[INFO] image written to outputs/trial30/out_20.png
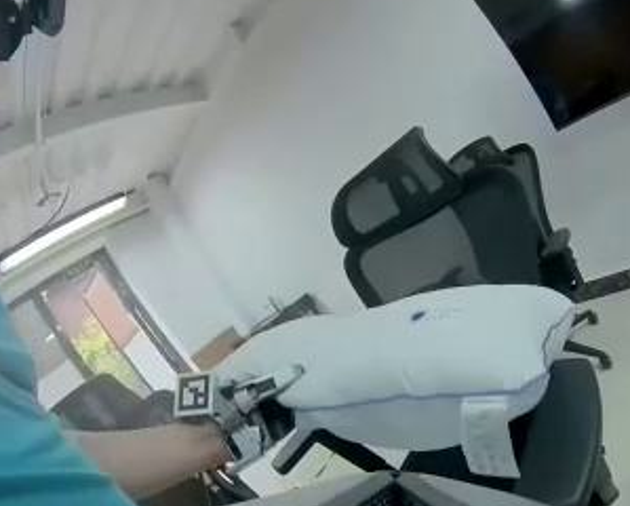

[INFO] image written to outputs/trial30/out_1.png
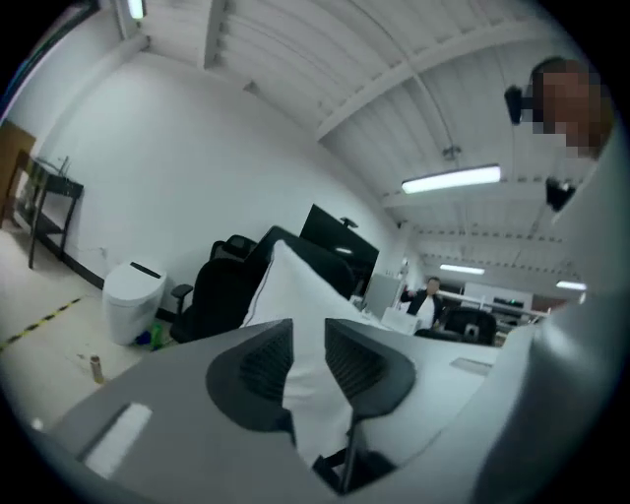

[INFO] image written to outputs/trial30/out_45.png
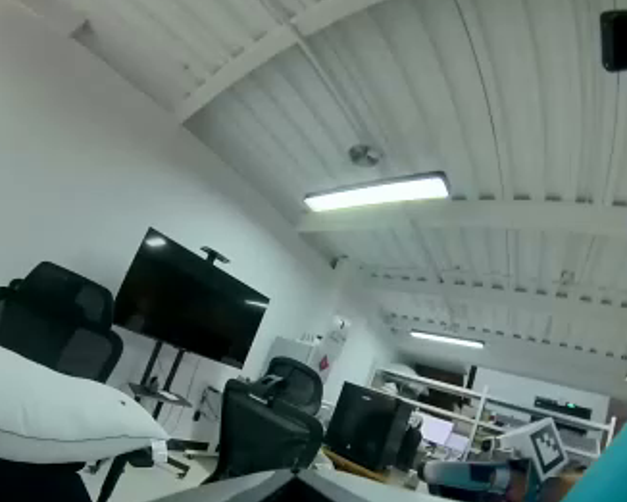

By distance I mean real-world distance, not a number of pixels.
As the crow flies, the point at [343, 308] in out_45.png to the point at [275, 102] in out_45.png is 2.6 meters.
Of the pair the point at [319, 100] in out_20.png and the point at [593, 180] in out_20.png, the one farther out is the point at [319, 100] in out_20.png.
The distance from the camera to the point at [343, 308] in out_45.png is 3.9 meters.
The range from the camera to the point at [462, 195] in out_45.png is 2.3 meters.
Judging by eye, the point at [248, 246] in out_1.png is 1.2 meters from the camera.
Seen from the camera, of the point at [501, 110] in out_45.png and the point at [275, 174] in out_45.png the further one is the point at [275, 174] in out_45.png.
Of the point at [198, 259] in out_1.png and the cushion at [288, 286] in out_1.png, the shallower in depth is the cushion at [288, 286] in out_1.png.
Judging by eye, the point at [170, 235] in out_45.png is 2.4 meters from the camera.
